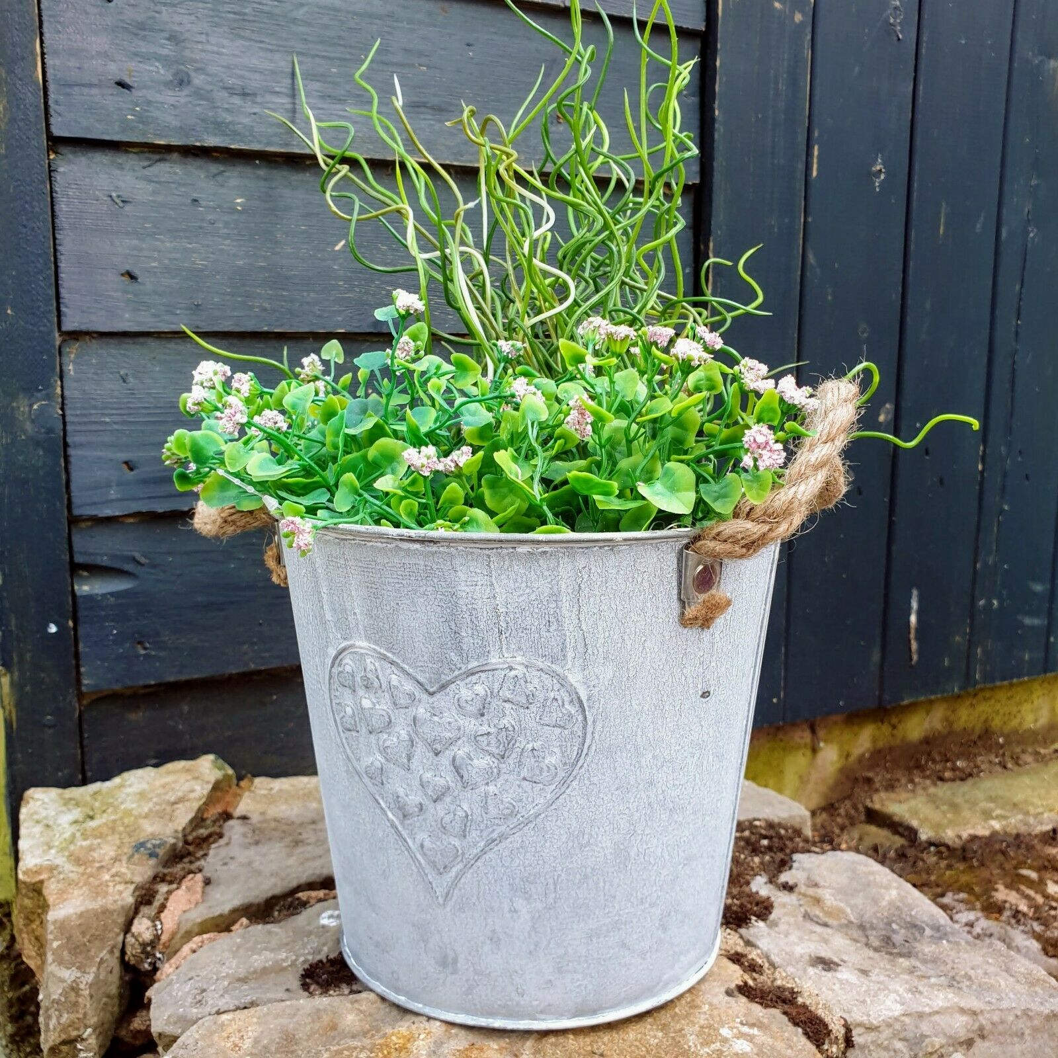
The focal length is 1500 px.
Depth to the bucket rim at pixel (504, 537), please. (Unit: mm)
Somewhere near 652 mm.
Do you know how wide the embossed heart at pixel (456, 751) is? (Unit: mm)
About 113 mm, judging by the image.
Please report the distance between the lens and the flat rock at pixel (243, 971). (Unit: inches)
Depth: 31.1 in.
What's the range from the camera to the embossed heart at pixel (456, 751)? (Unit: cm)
It's about 68.6 cm away.
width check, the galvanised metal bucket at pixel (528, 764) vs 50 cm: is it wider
No.
